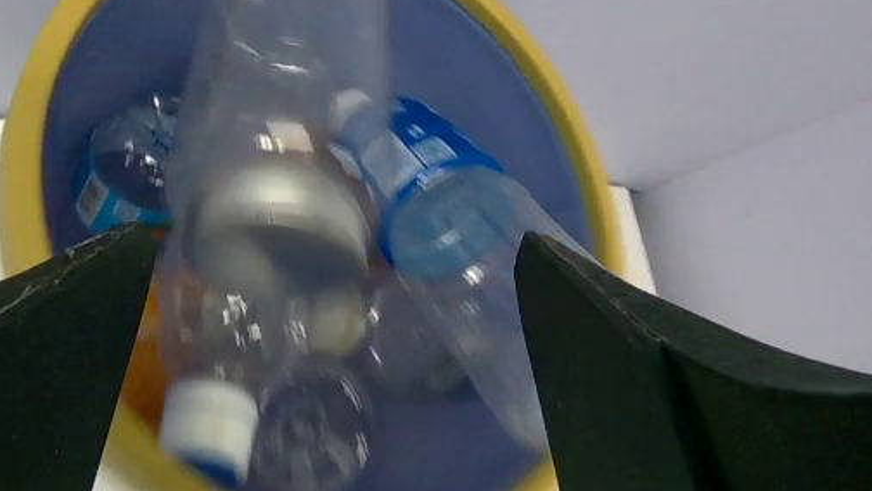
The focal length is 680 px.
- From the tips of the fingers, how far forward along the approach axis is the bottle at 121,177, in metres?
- I'd say 0.111 m.
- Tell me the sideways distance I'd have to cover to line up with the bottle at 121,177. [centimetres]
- That's 10.4 cm to the left.
